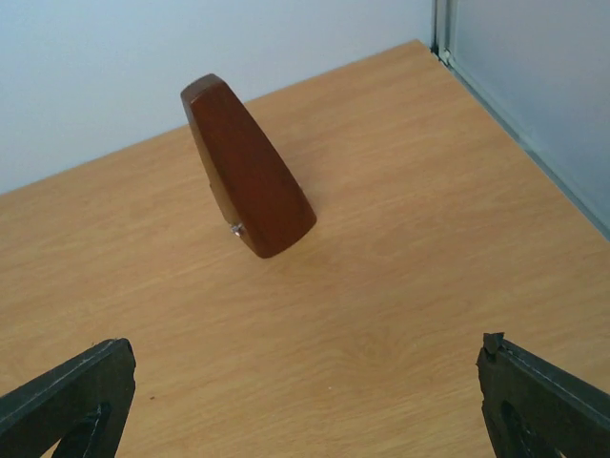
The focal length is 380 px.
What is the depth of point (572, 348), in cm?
31.5
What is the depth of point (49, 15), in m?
0.49
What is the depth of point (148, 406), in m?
0.38
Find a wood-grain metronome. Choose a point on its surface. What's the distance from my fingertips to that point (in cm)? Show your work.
Where the fingertips would meet: at (304, 359), depth ≈ 9.5 cm
Wood-grain metronome: at (263, 204), depth ≈ 39.9 cm
Forward = object depth − fingertip depth = 39.9 − 9.5 = 30.4 cm
Right of the fingertips ≈ -4.2 cm
Down from the fingertips ≈ -5.7 cm
Straight-line distance = √(forward² + right² + down²) = √(30.4² + (-4.2)² + (-5.7)²) = 31.2 cm
